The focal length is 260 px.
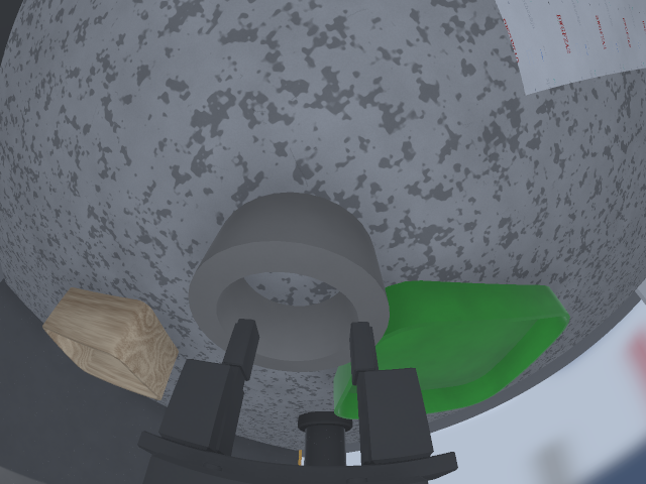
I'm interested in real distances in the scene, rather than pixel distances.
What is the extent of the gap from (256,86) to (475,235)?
16.1 centimetres

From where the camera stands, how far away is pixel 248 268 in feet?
0.350

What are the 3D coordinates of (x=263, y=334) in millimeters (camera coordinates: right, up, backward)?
(-39, -62, -161)

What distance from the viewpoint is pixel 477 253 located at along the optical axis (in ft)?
0.532

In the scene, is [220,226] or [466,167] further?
[220,226]

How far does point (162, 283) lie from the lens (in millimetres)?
181

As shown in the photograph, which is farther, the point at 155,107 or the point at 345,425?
the point at 345,425

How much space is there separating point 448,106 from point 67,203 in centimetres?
28.2

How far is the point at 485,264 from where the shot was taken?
168mm

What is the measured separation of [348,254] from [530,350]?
284mm

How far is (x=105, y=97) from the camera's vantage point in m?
0.098

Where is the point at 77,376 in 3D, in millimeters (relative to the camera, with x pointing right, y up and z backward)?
(-470, -258, -278)

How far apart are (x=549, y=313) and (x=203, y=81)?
0.296 meters

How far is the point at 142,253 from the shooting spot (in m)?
0.164

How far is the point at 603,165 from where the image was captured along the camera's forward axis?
11.3cm

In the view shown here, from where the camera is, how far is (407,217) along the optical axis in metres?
0.147

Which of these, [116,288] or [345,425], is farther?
[345,425]
